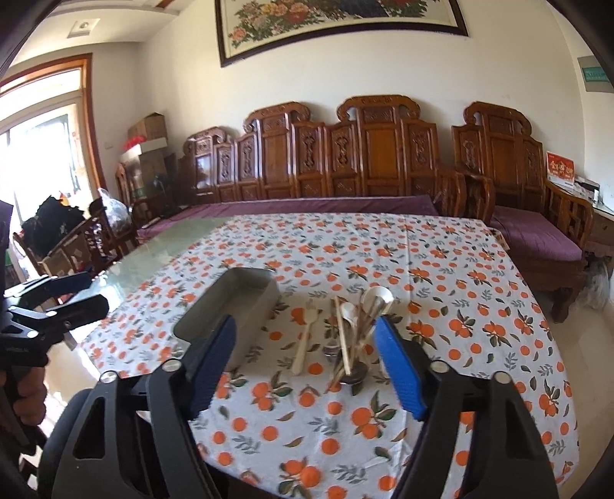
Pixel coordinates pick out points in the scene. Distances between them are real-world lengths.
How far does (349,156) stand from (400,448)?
1.454 m

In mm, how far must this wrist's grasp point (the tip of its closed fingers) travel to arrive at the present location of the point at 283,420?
203

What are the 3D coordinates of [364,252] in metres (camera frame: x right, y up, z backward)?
(0.145, 0.017, -0.577)

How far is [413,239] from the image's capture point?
0.605 metres

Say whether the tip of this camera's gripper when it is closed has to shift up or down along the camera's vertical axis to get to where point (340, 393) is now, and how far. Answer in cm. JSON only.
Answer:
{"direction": "down", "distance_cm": 13.9}

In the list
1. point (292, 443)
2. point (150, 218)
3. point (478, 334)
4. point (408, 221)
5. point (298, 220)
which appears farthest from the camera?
point (150, 218)

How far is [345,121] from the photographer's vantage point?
50.96 inches

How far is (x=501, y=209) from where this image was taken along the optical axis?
0.981 metres

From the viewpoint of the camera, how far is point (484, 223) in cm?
72.8

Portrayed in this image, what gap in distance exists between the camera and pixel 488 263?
45.1cm

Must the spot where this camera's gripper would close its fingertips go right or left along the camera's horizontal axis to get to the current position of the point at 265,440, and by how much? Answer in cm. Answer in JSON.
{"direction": "left", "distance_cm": 5.0}

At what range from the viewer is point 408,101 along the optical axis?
3.564 feet

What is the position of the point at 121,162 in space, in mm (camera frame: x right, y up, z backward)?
(-1783, 932, -1632)

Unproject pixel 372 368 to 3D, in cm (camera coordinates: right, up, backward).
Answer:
(9.3, -15.3, -29.7)

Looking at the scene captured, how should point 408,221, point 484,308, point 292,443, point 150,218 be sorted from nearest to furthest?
point 292,443, point 484,308, point 408,221, point 150,218

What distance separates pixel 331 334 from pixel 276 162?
1435mm

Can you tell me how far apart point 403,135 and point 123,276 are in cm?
155.6

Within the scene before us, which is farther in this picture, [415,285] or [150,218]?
[150,218]

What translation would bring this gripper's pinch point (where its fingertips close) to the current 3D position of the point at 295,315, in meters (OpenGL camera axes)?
(-0.020, -0.065, -0.289)

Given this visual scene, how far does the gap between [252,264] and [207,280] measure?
0.126m

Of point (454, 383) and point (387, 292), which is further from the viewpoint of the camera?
point (387, 292)

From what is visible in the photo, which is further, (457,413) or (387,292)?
(387,292)

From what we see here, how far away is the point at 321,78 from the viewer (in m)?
1.225

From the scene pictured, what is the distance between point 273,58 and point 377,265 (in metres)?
1.663

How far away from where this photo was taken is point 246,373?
315 millimetres

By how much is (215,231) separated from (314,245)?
1.452ft

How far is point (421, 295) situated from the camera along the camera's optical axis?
40.7 cm
